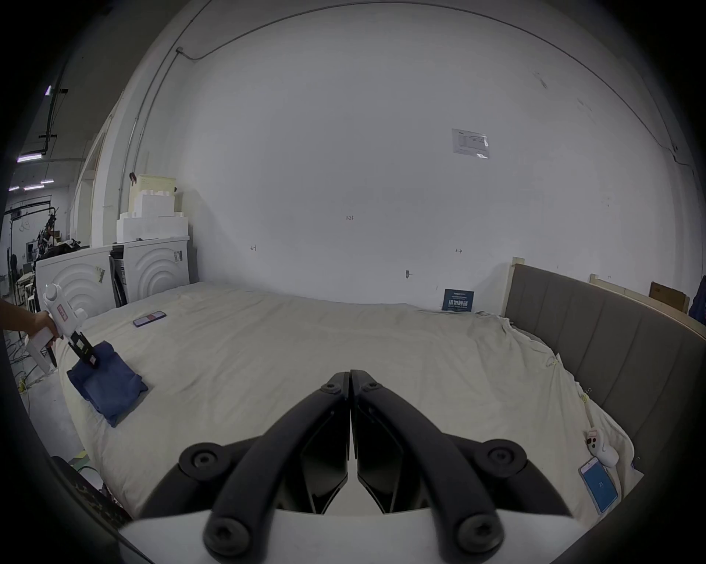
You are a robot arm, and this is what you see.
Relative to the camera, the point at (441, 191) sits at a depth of 100.1 centimeters.
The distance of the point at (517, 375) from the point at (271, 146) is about 167.8 centimeters.
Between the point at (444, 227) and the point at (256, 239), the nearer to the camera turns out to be the point at (444, 227).
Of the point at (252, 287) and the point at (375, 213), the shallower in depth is the point at (375, 213).
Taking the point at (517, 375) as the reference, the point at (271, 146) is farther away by 66.3 centimeters.
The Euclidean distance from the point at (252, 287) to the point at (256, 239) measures 32.7 centimeters.
